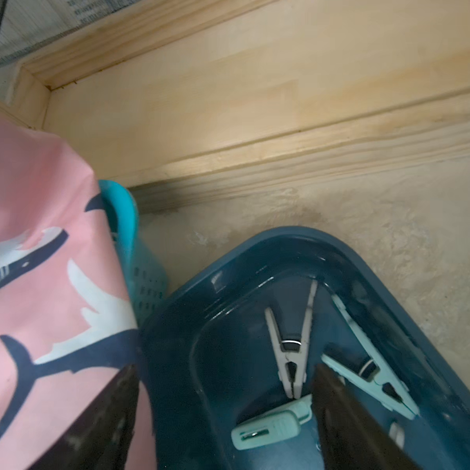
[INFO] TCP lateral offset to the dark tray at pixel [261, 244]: 2 centimeters right.
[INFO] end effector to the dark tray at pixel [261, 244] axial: 9 centimeters.
